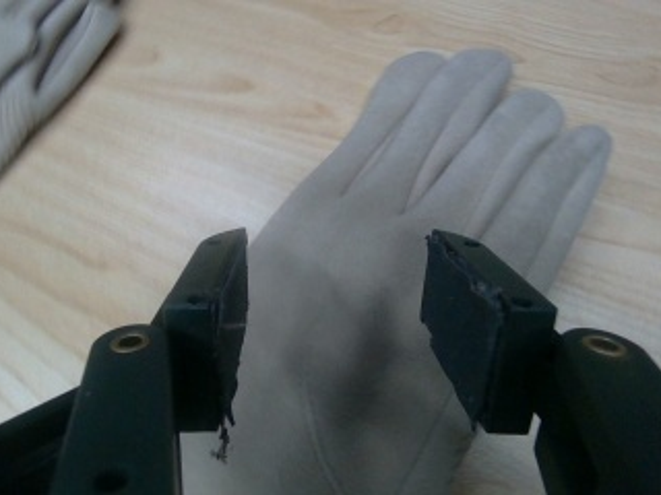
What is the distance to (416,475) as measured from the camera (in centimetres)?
9.5

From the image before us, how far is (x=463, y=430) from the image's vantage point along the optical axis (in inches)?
3.89

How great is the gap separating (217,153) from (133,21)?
99 mm

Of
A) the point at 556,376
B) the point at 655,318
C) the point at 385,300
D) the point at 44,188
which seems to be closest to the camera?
the point at 556,376

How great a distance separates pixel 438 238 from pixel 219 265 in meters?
0.044

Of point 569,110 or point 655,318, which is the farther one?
point 569,110

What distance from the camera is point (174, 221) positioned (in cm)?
15.8

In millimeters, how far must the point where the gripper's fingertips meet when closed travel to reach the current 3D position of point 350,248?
15

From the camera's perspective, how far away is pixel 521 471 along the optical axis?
11.7 cm

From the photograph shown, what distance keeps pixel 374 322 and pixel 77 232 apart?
116 mm

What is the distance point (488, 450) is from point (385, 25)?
0.174 meters

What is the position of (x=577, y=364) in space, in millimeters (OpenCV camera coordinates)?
(33, 16, 64)

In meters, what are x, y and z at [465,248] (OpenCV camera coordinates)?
(0.025, 0.000, 0.087)

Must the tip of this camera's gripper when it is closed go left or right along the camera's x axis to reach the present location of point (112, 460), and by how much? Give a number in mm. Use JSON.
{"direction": "left", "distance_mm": 22}

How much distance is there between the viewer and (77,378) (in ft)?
0.435

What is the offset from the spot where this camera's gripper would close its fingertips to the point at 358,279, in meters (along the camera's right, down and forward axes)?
(0.008, 0.002, 0.007)

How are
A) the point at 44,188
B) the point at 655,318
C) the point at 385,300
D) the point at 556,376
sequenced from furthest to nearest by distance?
1. the point at 44,188
2. the point at 655,318
3. the point at 385,300
4. the point at 556,376

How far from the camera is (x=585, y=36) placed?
195 millimetres

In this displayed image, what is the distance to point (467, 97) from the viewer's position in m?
0.170

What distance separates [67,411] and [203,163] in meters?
0.123

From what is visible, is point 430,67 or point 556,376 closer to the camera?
point 556,376

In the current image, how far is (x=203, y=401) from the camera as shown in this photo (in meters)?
0.071

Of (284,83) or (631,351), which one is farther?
(284,83)

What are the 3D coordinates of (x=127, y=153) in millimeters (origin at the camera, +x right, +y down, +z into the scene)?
(-81, -38, 173)

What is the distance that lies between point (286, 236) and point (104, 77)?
0.130 m

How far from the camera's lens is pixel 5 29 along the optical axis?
176 millimetres

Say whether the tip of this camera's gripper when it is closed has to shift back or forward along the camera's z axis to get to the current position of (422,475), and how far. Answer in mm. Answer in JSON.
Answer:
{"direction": "back", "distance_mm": 18}
